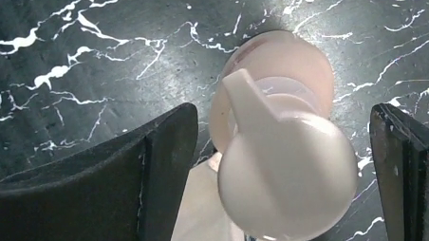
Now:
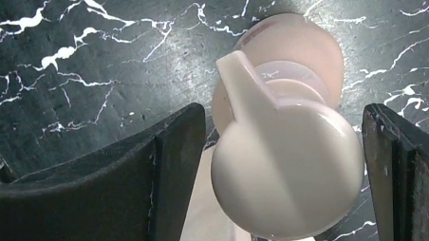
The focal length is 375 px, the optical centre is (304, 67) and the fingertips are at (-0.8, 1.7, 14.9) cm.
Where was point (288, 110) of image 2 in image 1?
[288, 121]
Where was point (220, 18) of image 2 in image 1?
[212, 36]
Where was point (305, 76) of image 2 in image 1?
[298, 90]
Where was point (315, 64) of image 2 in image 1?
[307, 79]
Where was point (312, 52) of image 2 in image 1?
[304, 67]
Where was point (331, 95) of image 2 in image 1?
[323, 108]
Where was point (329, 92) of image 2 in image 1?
[321, 105]
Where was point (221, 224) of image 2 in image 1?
[218, 235]
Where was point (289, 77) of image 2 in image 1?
[284, 92]
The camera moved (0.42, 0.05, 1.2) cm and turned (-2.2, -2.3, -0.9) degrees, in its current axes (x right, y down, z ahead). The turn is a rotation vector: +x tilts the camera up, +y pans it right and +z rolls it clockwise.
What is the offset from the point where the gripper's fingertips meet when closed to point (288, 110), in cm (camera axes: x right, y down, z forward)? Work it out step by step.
Match in image 1: (288, 121)
Lens distortion: small
Corrected for the turn = (288, 121) rotated by (2.2, 2.3, 0.9) degrees = (302, 106)
Disparity in x = 302 − 288 = 14 px
Pixels from centre = 302 − 304 = -2 px
Depth = (focal length × move right − pixels from centre × move ahead) / disparity = (375 × 0.42 − (-2) × 1.2) / 14 = (157.5 − (-2.4)) / 14 = 159.9 / 14 = 11.4 cm
Right of the camera = (x − centre x) × depth / focal length = (288 − 304) × 11.4 / 375 = -0.5 cm
Down from the camera = (y − centre y) × depth / focal length = (110 − 67) × 11.4 / 375 = 1.3 cm
Offset = (right, down, depth) − fingertips = (-0.5, 1.3, 11.4) − (-0.8, 1.7, 14.9) = (0.3, -0.4, -3.5) cm
Would closing now pinch that exact spot? no
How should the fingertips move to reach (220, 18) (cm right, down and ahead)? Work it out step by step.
Match in image 1: (212, 36)
Lens distortion: small
Corrected for the turn = (212, 36) rotated by (2.2, 2.3, 0.9) degrees = (228, 20)
Disparity in x = 228 − 220 = 8 px, too small to triangulate
Depth ≈ 30.5 cm
Right of the camera = (x − centre x) × depth / focal length = (220 − 304) × 30.5 / 375 = -6.8 cm
Down from the camera = (y − centre y) × depth / focal length = (18 − 67) × 30.5 / 375 = -4.0 cm
Offset = (right, down, depth) − fingertips = (-6.8, -4.0, 30.5) − (-0.8, 1.7, 14.9) = (-6.0, -5.7, 15.6) cm
Would closing now pinch that exact spot? no
